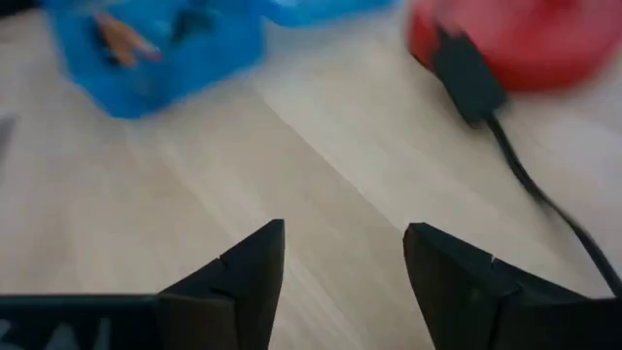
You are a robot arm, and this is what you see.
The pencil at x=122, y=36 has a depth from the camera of 26.4cm.
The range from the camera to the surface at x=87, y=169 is 19.8cm.
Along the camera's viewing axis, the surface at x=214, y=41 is 21.2cm out.
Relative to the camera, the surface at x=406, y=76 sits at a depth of 22.6cm.
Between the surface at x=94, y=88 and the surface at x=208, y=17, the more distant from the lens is the surface at x=208, y=17.
